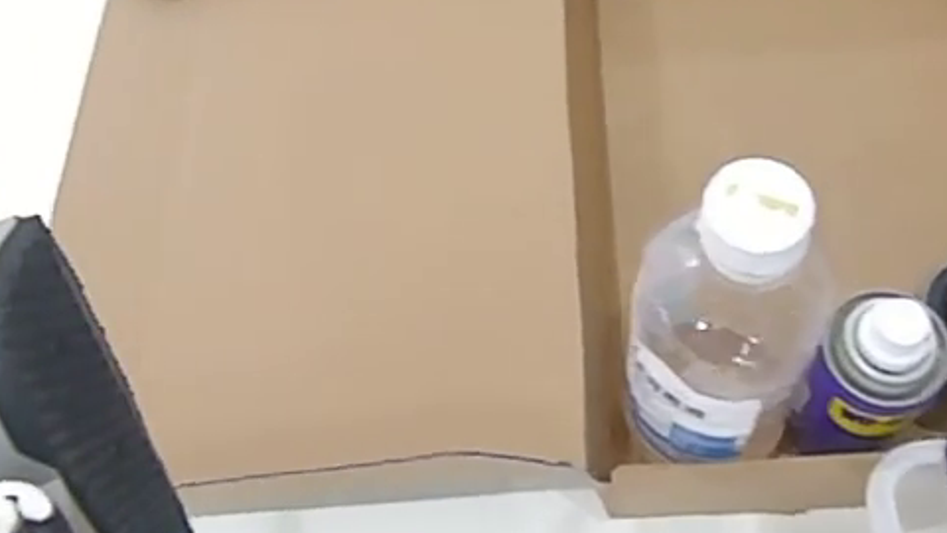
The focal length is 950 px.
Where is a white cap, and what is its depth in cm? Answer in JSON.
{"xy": [756, 210], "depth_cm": 25.4}
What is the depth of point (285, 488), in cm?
35.8
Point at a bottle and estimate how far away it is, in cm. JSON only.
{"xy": [728, 304], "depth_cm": 27.6}
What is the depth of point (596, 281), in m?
0.407
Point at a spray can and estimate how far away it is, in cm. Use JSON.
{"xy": [886, 356], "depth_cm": 31.4}
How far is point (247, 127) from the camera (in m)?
0.469
